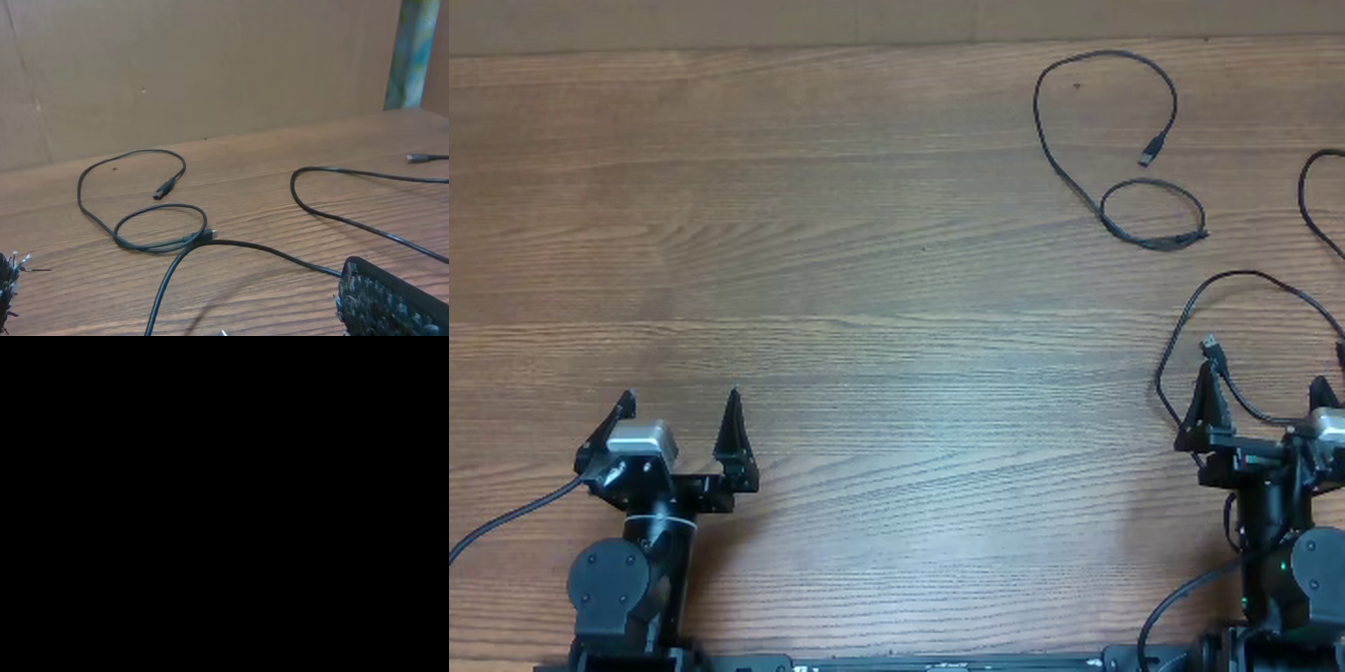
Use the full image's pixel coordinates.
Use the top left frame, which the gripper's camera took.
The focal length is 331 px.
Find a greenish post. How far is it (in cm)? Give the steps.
Position in the image: (416, 36)
Endpoints: (396, 36), (433, 42)
Apparent span = sqrt((433 - 396)**2 + (42 - 36)**2) = 37 px
Actual span ~ 7.1 cm
Depth = focal length * actual span / apparent span = 331 * 7.1 / 37 = 63.5 cm
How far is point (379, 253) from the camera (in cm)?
32.8
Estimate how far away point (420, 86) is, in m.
0.646
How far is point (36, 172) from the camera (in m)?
0.603
